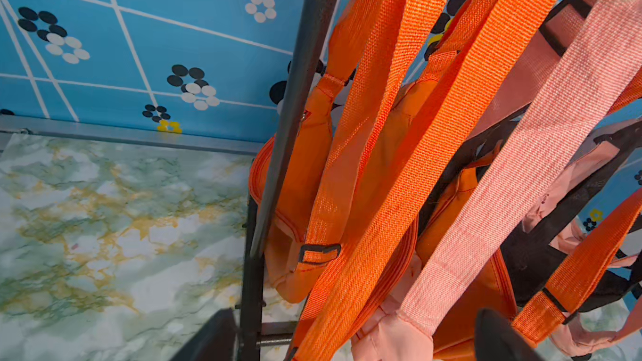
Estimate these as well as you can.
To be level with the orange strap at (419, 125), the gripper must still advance 0.104 meters.
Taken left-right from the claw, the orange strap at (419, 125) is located 0.040 meters right.
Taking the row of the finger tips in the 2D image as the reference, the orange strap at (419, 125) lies above it.
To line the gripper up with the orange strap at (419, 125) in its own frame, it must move 0.017 meters up.
